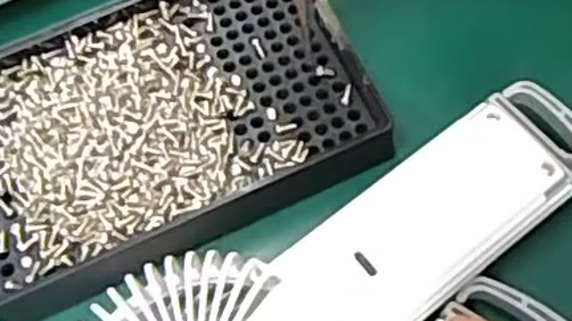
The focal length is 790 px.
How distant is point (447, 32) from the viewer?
29.2 cm

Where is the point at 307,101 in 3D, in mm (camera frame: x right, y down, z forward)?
(7, -20, 270)

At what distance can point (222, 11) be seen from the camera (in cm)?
28.7

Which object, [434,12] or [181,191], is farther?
[434,12]

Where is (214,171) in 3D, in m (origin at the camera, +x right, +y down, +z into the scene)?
(-0.023, 0.004, 0.256)

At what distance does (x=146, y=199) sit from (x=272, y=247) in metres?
0.046

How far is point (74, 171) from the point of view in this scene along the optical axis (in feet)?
0.835

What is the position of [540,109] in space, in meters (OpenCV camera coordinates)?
(0.082, -0.016, 0.253)

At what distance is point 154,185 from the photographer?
252 millimetres

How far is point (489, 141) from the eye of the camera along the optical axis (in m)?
0.242

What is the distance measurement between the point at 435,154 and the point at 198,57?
0.298ft

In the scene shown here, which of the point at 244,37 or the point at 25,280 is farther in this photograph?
the point at 244,37

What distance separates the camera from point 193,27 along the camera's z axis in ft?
0.937

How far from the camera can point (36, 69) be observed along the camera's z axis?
28.0 centimetres

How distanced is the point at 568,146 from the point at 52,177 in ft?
0.536

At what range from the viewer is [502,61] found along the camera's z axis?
0.286m

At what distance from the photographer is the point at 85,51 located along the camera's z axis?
11.08 inches

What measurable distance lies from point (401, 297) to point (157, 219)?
79 millimetres

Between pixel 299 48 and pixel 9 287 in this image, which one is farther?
pixel 299 48

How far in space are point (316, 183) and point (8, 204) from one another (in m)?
0.100

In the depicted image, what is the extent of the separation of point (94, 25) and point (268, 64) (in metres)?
0.064
